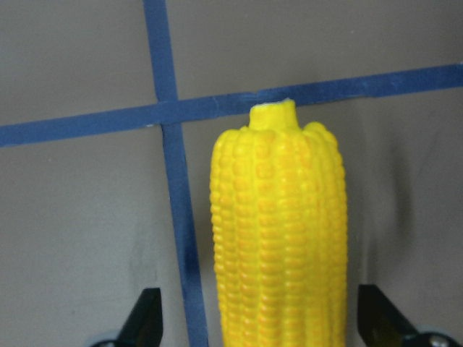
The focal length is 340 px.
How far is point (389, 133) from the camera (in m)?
0.147
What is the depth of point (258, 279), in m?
0.114
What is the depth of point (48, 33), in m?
0.153
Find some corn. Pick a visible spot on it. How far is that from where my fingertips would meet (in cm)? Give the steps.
Where the fingertips would meet: pixel (257, 295), depth ~ 16.0 cm
Corn: pixel (278, 205), depth ~ 10.8 cm
Forward = object depth - fingertip depth = 10.8 - 16.0 = -5.2 cm
Right of the fingertips ~ 0.3 cm
Down from the fingertips ~ -4.8 cm
Total distance = sqrt(forward**2 + right**2 + down**2) = sqrt((-5.2)**2 + 0.3**2 + (-4.8)**2) = 7.1 cm
